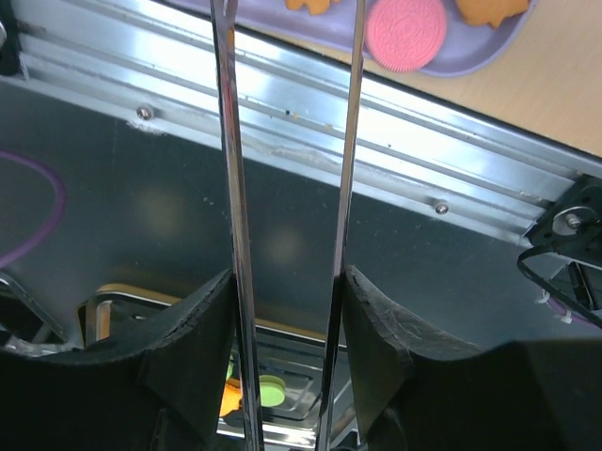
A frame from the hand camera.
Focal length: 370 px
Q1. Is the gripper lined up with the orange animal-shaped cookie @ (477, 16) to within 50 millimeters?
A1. No.

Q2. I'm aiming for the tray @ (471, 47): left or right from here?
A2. Right.

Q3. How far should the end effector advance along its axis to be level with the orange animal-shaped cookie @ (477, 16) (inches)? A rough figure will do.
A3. 5 inches.

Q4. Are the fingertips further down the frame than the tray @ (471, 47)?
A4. Yes.

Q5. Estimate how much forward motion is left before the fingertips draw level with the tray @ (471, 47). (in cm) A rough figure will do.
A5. 14 centimeters.

